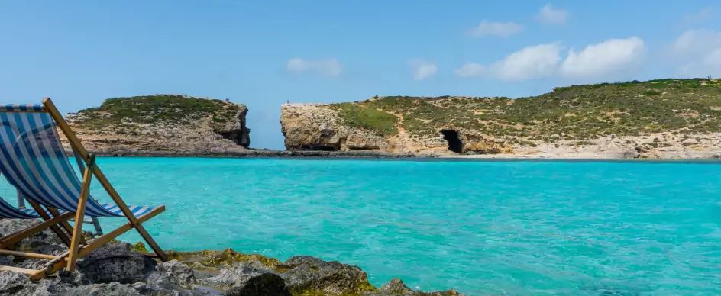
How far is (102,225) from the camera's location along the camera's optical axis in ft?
30.6

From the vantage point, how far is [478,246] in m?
8.25

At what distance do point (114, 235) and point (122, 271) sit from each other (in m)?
0.30

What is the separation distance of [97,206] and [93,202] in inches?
2.1

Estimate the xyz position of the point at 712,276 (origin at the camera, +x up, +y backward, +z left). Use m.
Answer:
(-1.71, -6.78, -4.68)

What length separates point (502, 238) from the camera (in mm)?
9016

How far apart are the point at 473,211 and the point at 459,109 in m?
46.0

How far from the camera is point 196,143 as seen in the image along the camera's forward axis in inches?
2024

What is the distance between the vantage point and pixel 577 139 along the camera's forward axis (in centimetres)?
4461

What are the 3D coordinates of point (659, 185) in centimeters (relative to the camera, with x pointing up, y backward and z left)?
(-146, -1964, -1149)

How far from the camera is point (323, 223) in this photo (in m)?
10.6

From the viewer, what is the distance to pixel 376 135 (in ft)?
172

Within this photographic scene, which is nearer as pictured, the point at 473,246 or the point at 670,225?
the point at 473,246

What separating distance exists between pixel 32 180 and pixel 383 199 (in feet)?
38.4

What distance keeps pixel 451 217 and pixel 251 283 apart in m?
7.98

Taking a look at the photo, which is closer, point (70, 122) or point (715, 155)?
point (715, 155)

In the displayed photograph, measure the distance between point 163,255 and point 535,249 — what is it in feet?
19.1

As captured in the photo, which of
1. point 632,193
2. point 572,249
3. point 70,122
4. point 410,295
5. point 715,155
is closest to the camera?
point 410,295

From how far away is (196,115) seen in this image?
55969 millimetres

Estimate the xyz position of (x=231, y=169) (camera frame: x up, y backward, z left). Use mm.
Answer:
(-1296, -29689, 7648)

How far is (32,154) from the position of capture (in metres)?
3.47

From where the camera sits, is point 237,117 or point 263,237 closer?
point 263,237

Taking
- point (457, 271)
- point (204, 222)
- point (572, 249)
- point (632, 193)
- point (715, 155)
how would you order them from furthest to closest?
point (715, 155) > point (632, 193) > point (204, 222) > point (572, 249) > point (457, 271)
